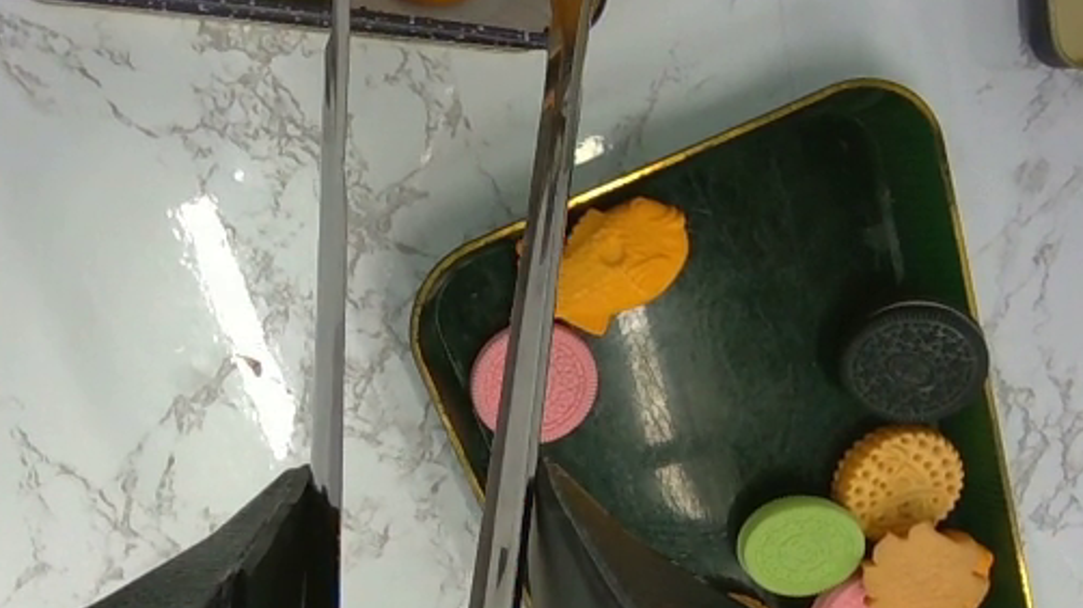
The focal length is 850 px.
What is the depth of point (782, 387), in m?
0.311
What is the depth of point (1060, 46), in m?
0.269
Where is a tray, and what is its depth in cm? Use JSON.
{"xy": [820, 214], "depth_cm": 29.1}
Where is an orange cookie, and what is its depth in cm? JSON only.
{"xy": [898, 479], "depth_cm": 31.4}
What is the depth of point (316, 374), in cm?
29.3
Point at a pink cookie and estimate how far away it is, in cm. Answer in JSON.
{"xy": [572, 387], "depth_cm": 29.5}
